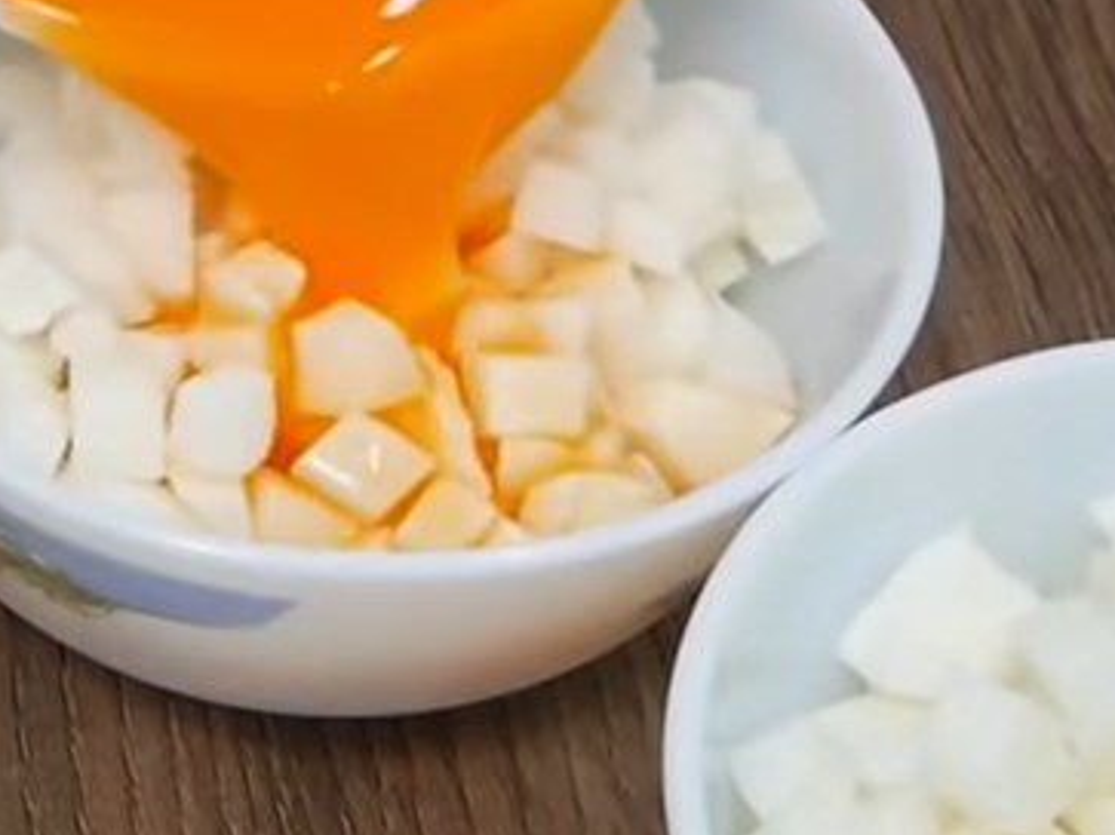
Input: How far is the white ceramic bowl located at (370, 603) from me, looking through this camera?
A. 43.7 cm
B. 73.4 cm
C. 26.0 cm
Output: A. 43.7 cm
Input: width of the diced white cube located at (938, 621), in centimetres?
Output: 1.3 cm.
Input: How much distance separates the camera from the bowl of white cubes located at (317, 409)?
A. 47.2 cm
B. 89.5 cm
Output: A. 47.2 cm
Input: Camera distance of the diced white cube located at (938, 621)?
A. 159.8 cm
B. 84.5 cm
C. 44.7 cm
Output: C. 44.7 cm
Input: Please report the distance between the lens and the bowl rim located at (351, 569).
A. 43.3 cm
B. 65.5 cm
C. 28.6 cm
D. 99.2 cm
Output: A. 43.3 cm
